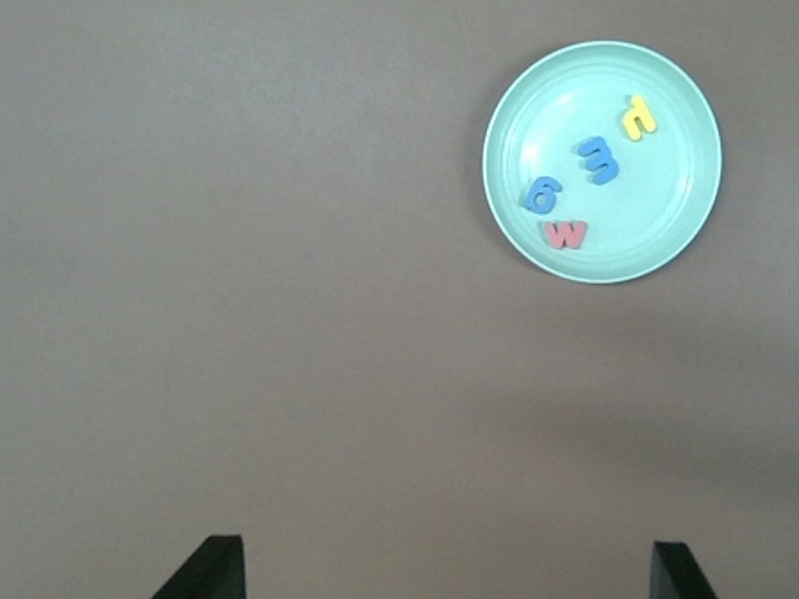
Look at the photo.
From the image, the width of the green plate is estimated at 20.2 centimeters.
Along the camera's viewing axis, the green plate is 59.4 centimeters out.
